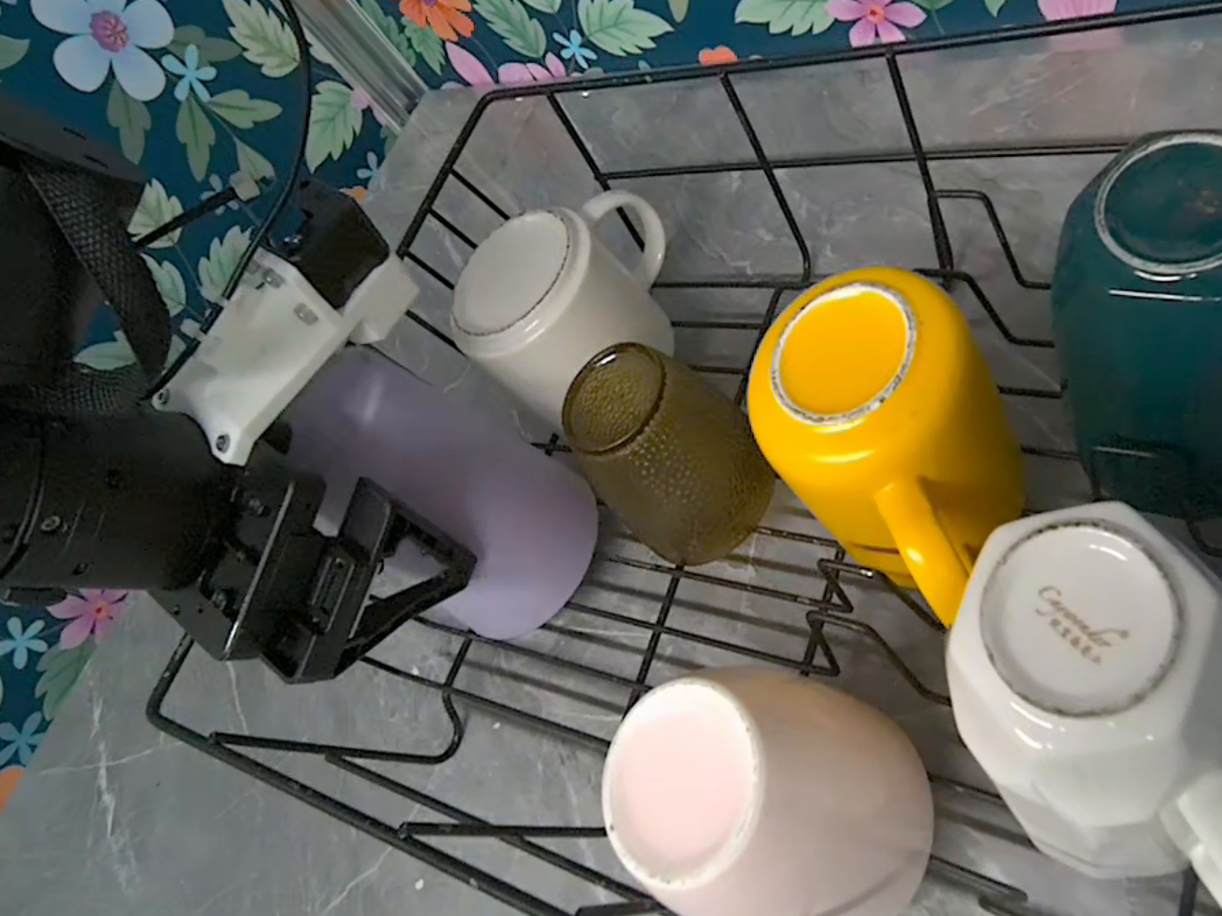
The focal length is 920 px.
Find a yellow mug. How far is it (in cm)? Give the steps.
Pixel: (877, 404)
Endpoints: (813, 515), (983, 361)
Size in the image = √((983 − 813)² + (515 − 361)²) = 229 px
Real size ≈ 7.1 cm
Distance from the camera = focal length × real size / size in the image = 920 × 7.1 / 229 = 28.5 cm
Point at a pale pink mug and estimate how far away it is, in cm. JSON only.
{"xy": [755, 802], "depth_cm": 24.4}
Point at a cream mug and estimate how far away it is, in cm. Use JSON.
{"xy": [550, 299], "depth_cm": 41.5}
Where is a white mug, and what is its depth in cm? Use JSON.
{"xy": [1097, 691], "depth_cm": 21.0}
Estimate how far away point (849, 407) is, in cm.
29.0
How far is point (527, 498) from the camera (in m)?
0.412
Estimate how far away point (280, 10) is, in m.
0.726
